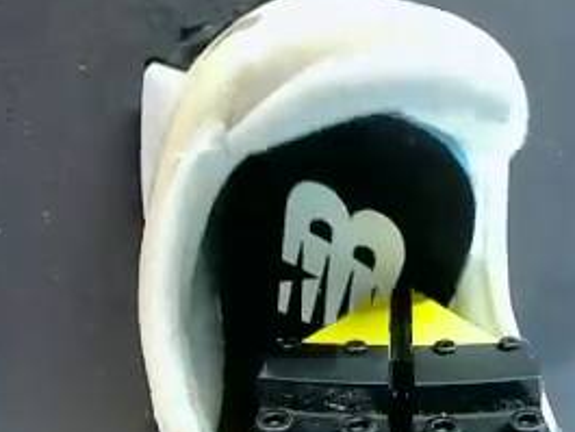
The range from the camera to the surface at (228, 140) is 2.8 in.
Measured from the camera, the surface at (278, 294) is 4.3 in away.
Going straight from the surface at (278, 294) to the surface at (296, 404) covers 1.3 in.
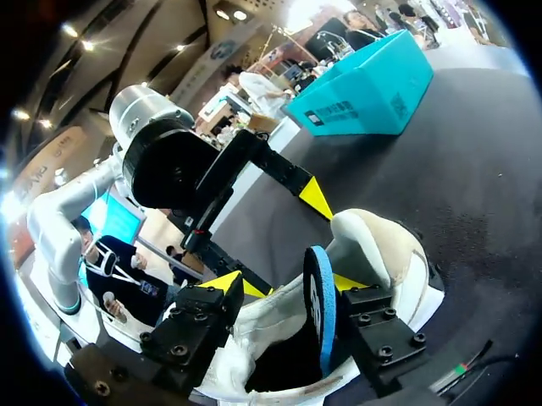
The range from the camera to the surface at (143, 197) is 3.9 in.
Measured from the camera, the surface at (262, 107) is 62.1 in away.
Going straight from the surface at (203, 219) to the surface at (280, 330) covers 4.9 in.
